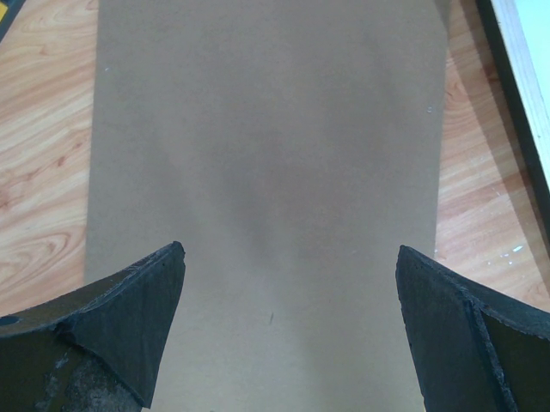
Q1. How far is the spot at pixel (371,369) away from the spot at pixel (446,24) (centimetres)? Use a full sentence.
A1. As the crow flies, the spot at pixel (371,369) to the spot at pixel (446,24) is 30.6 cm.

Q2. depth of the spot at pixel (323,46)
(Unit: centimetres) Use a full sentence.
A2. The camera sees the spot at pixel (323,46) at a depth of 32.2 cm.

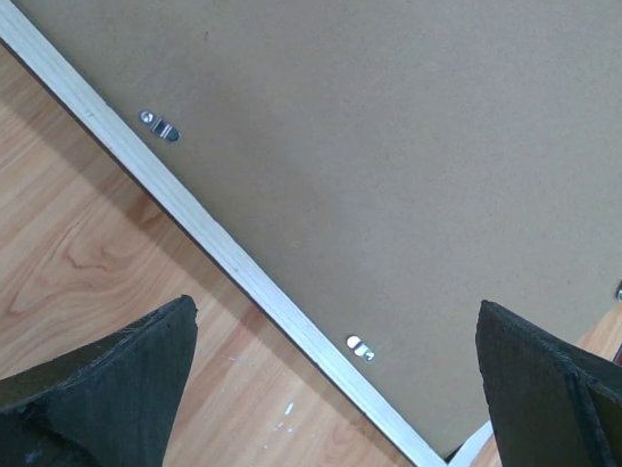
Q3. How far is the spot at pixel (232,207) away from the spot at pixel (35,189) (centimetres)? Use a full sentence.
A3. As the crow flies, the spot at pixel (232,207) to the spot at pixel (35,189) is 11.2 cm.

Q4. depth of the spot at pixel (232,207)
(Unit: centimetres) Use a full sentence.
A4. The camera sees the spot at pixel (232,207) at a depth of 27.9 cm.

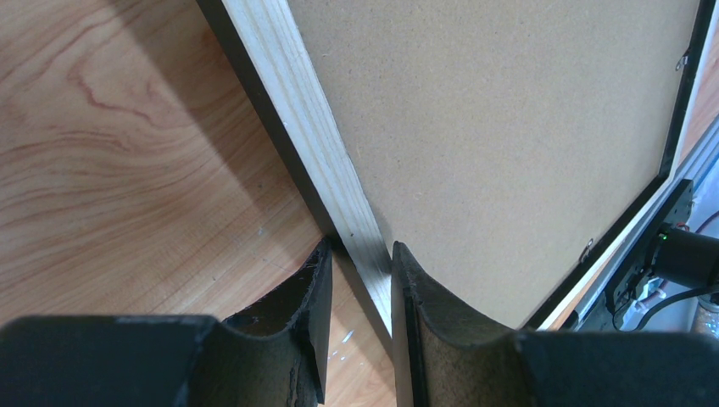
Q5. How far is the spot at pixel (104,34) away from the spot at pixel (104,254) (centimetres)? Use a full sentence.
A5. As the crow flies, the spot at pixel (104,34) to the spot at pixel (104,254) is 7.1 cm.

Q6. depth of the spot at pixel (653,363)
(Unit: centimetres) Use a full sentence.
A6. The camera sees the spot at pixel (653,363) at a depth of 3.2 cm.

